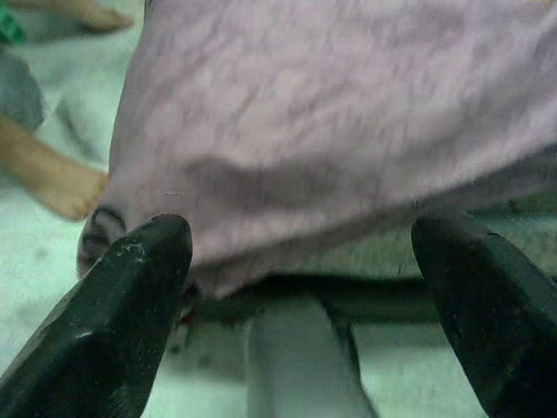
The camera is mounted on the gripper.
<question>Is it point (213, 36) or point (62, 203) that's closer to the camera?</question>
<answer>point (213, 36)</answer>
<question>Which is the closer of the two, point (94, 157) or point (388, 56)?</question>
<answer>The closer one is point (388, 56).</answer>
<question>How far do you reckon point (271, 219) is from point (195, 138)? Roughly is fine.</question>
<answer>The distance is about 0.05 metres.</answer>
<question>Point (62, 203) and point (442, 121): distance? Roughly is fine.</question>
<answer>Looks like 0.68 metres.</answer>
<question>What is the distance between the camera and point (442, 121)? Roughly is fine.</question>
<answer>Close to 0.14 metres.</answer>
